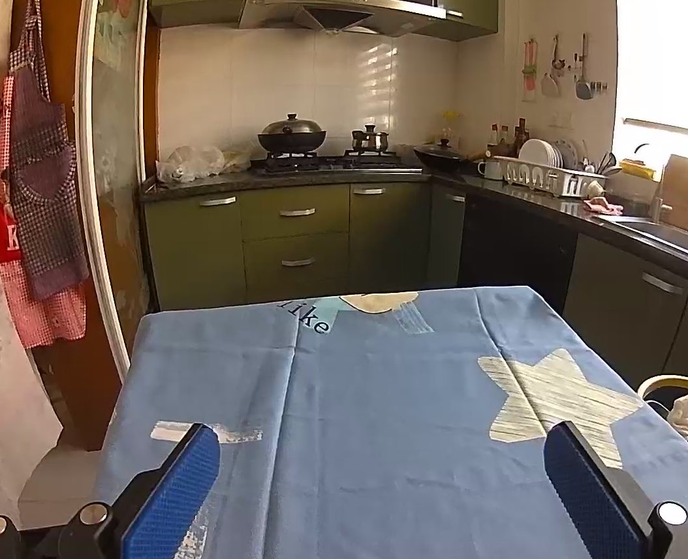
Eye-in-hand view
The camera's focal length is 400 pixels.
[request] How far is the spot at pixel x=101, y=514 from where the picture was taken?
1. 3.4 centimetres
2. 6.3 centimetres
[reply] 2.
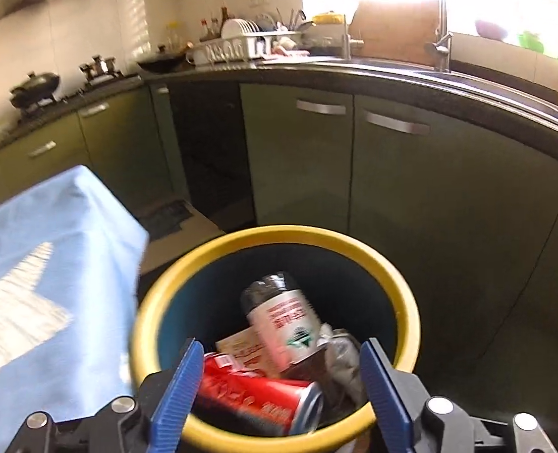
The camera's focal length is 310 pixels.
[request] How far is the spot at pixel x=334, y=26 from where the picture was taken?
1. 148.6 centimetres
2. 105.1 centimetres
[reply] 2.
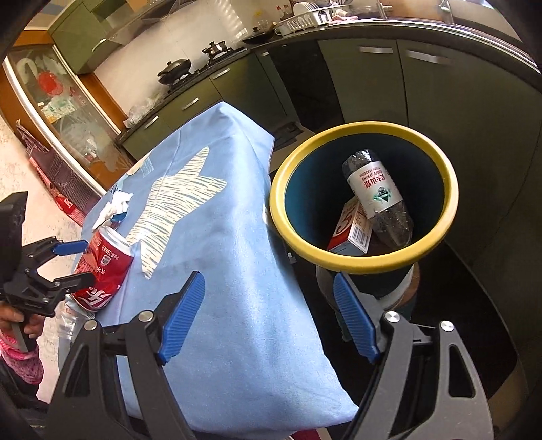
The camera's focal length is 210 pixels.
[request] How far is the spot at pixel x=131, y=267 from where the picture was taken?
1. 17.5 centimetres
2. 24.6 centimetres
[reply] 2.
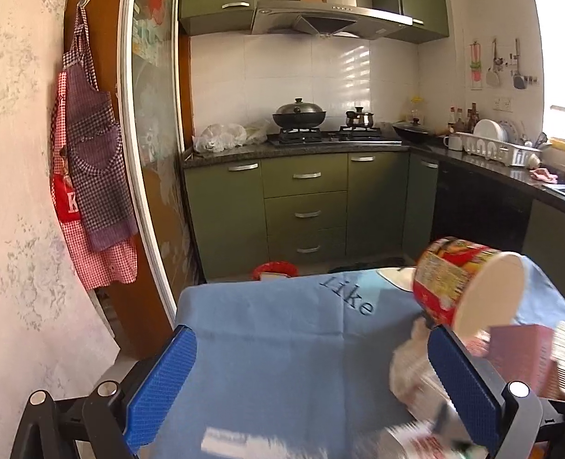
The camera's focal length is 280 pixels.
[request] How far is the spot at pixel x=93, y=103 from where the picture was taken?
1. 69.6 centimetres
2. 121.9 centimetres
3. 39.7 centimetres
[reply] 1.
